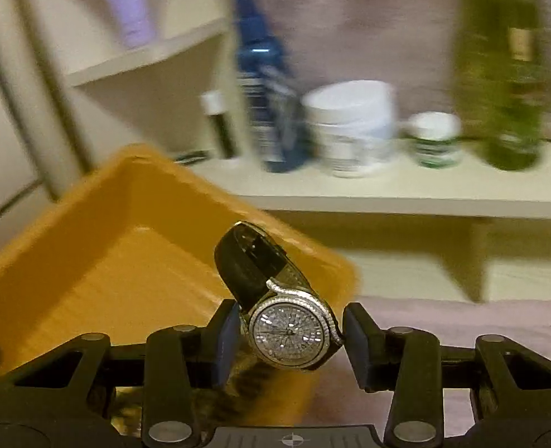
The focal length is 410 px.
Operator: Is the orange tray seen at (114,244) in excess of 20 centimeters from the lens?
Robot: yes
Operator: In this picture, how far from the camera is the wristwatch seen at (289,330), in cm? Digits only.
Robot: 12.8
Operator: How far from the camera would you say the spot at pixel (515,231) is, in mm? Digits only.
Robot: 343
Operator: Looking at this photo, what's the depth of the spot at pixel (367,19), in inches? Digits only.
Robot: 11.1
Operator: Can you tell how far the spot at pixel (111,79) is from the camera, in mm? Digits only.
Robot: 377
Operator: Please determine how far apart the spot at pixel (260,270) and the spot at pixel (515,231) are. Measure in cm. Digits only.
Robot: 30.2
